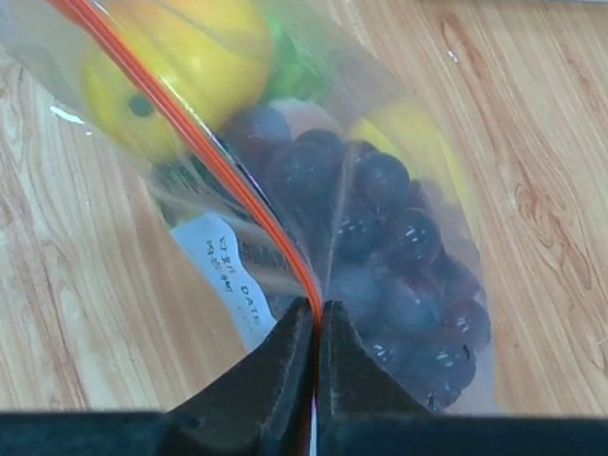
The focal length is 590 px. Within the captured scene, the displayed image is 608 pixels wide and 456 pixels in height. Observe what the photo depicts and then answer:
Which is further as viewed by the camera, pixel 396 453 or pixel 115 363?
pixel 115 363

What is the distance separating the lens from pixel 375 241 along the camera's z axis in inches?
6.66

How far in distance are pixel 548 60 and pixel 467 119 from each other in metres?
0.08

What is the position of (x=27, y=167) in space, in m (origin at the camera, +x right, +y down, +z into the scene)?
(-0.154, -0.034, 0.339)

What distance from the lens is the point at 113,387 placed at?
31.8 cm

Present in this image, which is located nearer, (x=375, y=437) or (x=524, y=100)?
(x=375, y=437)

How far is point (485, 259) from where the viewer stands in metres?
0.37

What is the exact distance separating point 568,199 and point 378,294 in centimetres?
27.4

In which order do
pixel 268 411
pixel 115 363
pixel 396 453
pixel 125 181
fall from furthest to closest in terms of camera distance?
1. pixel 125 181
2. pixel 115 363
3. pixel 268 411
4. pixel 396 453

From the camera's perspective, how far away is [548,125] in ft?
1.30

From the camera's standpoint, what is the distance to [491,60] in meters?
0.40

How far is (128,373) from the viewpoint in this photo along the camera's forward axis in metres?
0.32

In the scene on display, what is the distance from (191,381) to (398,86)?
0.22 m

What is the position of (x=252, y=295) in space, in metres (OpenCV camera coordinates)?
(-0.015, 0.020, 0.170)

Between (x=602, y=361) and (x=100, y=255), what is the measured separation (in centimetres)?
31.5

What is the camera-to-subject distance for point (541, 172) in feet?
1.27

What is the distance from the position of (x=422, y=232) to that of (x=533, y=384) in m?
0.23

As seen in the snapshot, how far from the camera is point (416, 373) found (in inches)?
6.44

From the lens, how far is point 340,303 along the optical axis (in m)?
0.14

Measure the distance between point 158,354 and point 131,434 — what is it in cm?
30.4

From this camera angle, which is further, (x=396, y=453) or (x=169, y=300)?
(x=169, y=300)

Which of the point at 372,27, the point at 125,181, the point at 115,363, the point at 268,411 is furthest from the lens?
the point at 372,27

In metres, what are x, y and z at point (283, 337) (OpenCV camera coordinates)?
(-0.004, 0.022, 0.115)
